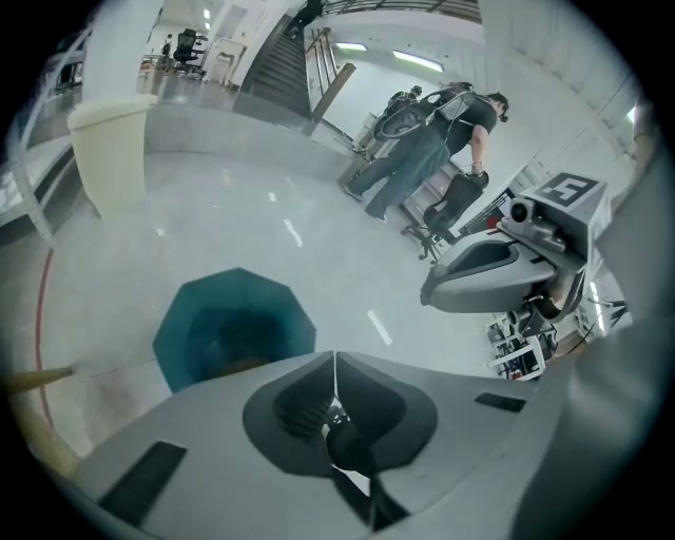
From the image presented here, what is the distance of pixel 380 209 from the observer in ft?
5.237

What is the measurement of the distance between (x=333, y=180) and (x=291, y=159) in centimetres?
58.7

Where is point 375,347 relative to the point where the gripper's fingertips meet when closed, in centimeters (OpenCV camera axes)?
(17.7, 33.6, 60.1)

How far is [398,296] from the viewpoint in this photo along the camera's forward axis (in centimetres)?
107.5

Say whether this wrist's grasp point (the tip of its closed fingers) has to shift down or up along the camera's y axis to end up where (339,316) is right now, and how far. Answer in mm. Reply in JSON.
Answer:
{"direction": "down", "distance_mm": 168}

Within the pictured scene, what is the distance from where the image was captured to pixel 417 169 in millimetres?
1217

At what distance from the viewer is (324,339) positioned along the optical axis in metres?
0.587

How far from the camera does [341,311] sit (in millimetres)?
712

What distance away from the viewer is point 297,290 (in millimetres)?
642

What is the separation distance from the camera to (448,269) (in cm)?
12.5

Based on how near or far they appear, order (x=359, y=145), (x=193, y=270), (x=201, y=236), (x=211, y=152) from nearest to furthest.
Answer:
1. (x=193, y=270)
2. (x=201, y=236)
3. (x=211, y=152)
4. (x=359, y=145)

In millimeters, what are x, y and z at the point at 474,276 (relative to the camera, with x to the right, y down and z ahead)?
(102, 7, 98)

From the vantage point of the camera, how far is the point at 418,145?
1.105 metres

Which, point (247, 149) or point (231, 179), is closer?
point (231, 179)

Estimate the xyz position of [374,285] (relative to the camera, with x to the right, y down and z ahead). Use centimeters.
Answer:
(23.5, 11.3, 98.7)

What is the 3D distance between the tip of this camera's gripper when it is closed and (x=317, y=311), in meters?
0.556

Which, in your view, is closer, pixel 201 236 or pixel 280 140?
pixel 201 236

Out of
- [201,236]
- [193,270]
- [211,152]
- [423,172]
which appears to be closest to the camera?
[193,270]

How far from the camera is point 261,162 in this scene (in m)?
1.024

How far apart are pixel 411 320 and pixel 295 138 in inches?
63.20

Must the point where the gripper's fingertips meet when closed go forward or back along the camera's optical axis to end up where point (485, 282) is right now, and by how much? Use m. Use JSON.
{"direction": "back", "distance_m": 0.021}

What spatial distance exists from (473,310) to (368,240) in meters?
1.229

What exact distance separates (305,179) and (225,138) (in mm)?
707

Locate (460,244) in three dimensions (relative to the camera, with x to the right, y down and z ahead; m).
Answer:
(0.129, -0.025, 0.142)

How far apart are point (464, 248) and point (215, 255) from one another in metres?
0.687

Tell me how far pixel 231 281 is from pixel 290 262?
18.52 inches

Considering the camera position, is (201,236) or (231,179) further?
(231,179)
